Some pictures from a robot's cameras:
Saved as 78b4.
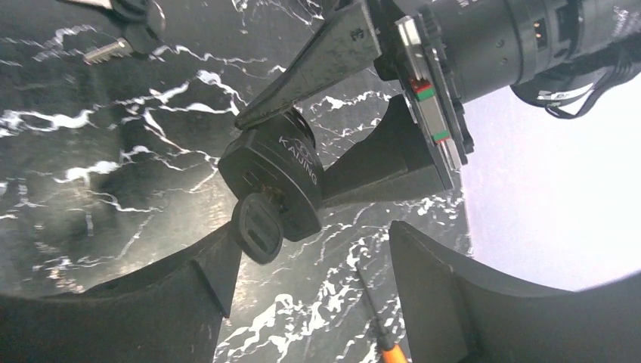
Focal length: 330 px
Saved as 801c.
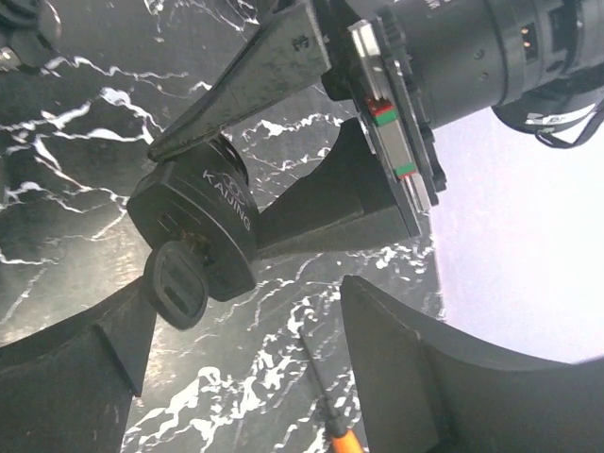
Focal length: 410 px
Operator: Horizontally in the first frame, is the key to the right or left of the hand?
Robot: left
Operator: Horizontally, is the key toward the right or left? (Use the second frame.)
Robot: left
